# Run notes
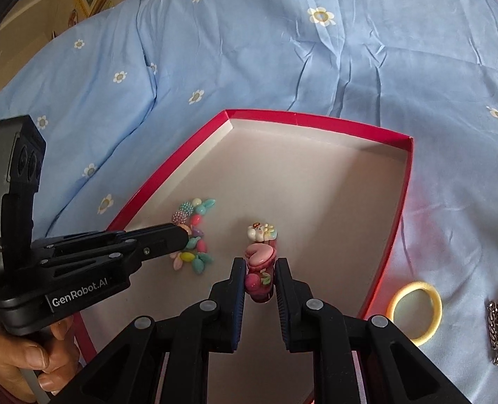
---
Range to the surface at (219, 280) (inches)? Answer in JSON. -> {"result_in": 5.5}
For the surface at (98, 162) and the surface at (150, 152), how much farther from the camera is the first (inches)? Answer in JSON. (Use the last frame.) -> {"result_in": 4.4}
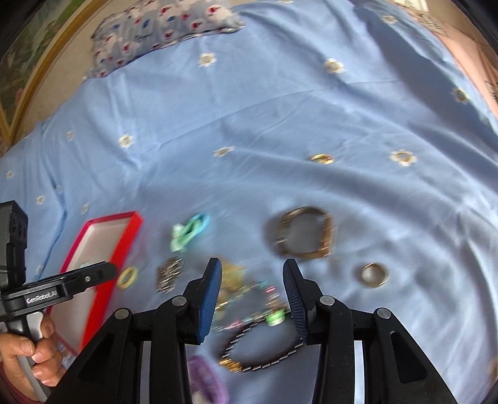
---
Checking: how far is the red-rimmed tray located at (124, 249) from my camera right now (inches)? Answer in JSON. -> {"result_in": 11.0}
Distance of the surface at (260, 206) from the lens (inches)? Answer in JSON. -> {"result_in": 9.7}
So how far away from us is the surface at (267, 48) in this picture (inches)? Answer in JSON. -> {"result_in": 15.3}
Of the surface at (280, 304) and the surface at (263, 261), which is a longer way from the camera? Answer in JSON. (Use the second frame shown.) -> {"result": "surface at (263, 261)"}
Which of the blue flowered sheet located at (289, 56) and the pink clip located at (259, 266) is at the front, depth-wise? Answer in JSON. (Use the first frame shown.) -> {"result": "pink clip"}
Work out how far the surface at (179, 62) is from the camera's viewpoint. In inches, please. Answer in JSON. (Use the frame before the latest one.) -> {"result_in": 19.0}
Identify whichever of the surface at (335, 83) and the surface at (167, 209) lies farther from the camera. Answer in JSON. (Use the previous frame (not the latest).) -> {"result": "surface at (335, 83)"}
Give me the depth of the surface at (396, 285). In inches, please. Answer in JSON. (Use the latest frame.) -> {"result_in": 4.8}
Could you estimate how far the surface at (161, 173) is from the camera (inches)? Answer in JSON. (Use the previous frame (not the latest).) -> {"result_in": 8.3}
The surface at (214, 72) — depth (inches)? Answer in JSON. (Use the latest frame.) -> {"result_in": 17.0}
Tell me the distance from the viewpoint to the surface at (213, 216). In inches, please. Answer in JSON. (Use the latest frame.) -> {"result_in": 10.7}
